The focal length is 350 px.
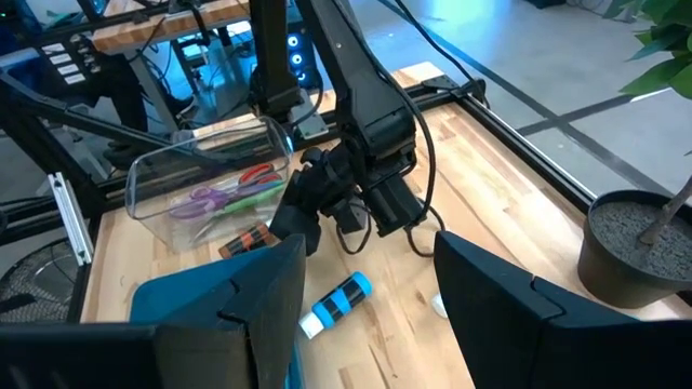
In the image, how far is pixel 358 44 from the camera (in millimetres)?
349

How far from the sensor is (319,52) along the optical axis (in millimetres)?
354

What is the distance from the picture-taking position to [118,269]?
1.779ft

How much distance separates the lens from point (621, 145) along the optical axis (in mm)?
1764

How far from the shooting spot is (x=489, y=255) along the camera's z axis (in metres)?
0.087

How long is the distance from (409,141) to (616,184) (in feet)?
5.539

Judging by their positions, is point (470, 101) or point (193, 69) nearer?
point (470, 101)

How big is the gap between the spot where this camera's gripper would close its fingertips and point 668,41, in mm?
257

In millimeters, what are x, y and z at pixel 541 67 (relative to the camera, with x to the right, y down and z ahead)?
(1337, -842, 2372)

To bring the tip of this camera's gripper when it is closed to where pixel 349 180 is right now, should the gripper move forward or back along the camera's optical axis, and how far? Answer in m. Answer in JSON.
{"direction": "forward", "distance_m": 0.326}

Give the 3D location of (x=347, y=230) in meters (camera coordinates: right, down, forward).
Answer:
(0.005, 0.055, 0.498)

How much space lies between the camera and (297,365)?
15.91 inches

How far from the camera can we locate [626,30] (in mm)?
2590

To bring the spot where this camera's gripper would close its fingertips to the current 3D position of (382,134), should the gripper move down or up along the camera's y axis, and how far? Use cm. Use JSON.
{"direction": "up", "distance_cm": 7.6}

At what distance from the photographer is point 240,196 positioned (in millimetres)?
542

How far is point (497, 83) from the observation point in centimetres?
229.6

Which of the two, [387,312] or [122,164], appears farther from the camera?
[122,164]

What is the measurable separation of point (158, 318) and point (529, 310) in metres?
0.497

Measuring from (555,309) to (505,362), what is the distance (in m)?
0.017

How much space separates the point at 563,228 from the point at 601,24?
10.157ft

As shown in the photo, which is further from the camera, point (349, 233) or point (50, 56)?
point (50, 56)

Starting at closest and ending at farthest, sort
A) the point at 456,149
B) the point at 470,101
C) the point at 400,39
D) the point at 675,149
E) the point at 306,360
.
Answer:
the point at 306,360 → the point at 456,149 → the point at 470,101 → the point at 675,149 → the point at 400,39

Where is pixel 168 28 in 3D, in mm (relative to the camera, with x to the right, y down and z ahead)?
(-694, -642, 1377)

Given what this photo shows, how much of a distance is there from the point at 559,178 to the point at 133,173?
66.2 centimetres

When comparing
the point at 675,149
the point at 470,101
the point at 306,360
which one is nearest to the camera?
the point at 306,360

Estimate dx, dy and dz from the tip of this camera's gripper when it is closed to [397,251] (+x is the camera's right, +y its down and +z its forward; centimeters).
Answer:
(6.5, 6.7, 39.5)

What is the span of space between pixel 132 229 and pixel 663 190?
2.001m
